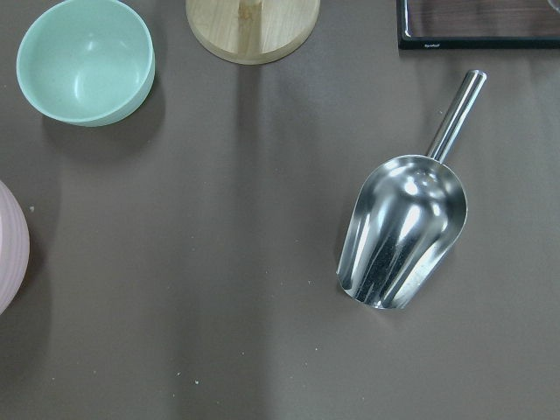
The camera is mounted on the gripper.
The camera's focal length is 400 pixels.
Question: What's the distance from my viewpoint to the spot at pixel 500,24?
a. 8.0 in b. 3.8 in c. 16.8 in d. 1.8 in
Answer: c

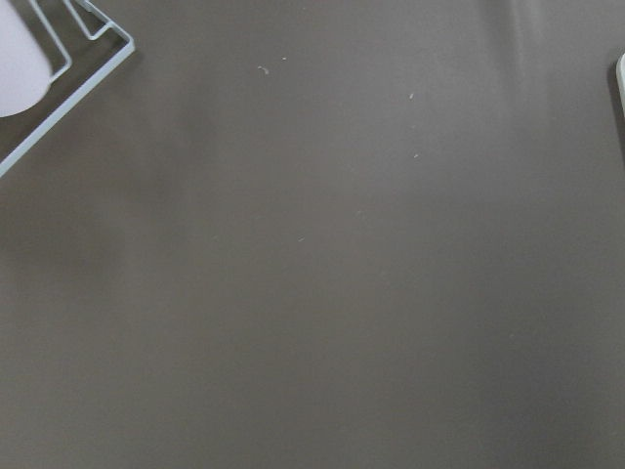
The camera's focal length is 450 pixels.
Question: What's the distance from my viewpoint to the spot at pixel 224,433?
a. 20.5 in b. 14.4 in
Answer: b

